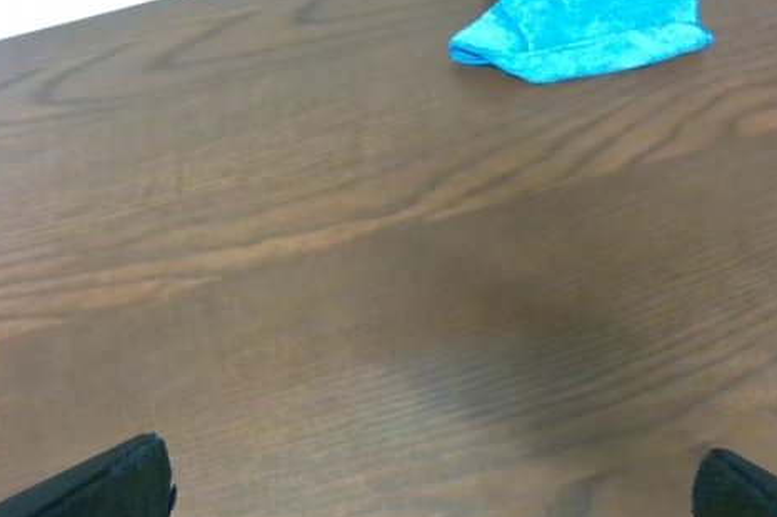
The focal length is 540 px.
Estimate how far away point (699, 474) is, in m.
0.094
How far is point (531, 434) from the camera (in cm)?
28.8
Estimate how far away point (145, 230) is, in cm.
38.5
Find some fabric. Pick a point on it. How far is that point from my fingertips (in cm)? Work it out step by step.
Where the fingertips would meet: pixel (429, 486), depth ~ 9.5 cm
Fabric: pixel (552, 34), depth ~ 41.2 cm
Ahead = object depth - fingertip depth = 41.2 - 9.5 = 31.7 cm
Right of the fingertips ~ 9.4 cm
Down from the fingertips ~ -22.9 cm
Distance = sqrt(ahead**2 + right**2 + down**2) = sqrt(31.7**2 + 9.4**2 + (-22.9)**2) = 40.2 cm
